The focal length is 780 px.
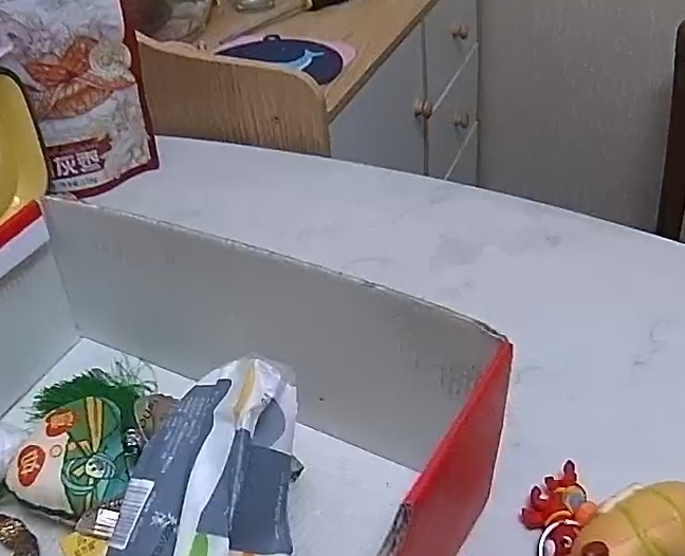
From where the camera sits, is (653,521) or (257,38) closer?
(653,521)

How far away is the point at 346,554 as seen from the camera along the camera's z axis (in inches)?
13.96

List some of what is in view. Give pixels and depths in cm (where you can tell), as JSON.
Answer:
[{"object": "red-edged white cardboard box", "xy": [282, 341]}, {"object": "red charm", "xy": [557, 505], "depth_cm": 36.3}, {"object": "yellow toy", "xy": [647, 542], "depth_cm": 30.8}]

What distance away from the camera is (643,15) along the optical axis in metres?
1.028

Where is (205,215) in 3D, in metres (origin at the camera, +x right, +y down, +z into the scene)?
(-0.101, -0.048, 0.589)

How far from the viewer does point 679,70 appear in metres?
0.933

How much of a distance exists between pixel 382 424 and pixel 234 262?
0.106m

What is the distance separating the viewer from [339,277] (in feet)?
1.145

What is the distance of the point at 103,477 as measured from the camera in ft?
1.142

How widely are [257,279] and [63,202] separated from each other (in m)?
0.125

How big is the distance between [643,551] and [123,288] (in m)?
0.301

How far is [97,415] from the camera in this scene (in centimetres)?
38.4

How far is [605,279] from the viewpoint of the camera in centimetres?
51.1

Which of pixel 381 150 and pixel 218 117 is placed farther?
pixel 381 150

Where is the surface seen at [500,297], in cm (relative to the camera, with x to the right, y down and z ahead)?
(10.1, 1.0, 50.1)

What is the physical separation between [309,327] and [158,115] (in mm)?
390

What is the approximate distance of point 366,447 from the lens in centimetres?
40.0

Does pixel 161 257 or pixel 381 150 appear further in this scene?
pixel 381 150
